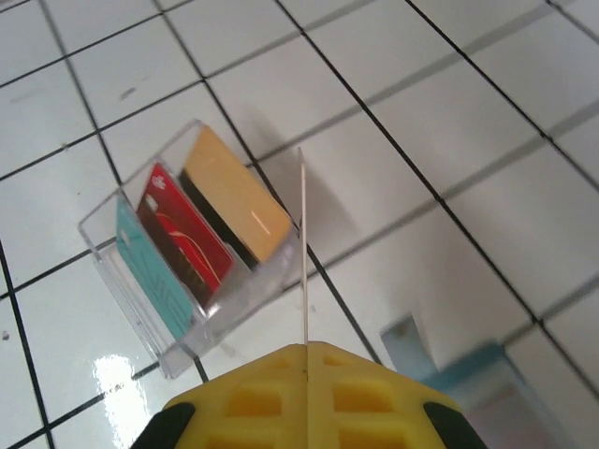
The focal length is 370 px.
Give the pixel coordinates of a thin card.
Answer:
[303, 243]

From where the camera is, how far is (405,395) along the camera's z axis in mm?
65

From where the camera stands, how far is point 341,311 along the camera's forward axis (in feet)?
0.796

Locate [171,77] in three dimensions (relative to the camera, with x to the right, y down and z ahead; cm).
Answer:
(-11.3, -13.4, 32.5)

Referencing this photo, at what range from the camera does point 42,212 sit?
0.933ft

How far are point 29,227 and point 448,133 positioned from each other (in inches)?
13.03

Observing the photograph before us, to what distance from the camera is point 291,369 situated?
0.076 meters

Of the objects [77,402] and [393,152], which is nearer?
[77,402]

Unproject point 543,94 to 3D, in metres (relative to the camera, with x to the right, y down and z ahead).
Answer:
(0.194, -0.106, 0.291)

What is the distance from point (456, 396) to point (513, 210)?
13.4 centimetres

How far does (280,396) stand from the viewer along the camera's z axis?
2.73 inches

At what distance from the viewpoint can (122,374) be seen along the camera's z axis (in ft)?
0.780

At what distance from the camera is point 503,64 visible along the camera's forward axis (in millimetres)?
305

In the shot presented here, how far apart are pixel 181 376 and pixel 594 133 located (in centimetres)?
34.4

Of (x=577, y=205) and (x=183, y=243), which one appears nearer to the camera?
(x=183, y=243)

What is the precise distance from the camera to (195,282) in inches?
8.41

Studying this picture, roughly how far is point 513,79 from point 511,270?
16.2 cm

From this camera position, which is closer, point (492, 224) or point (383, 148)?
point (492, 224)
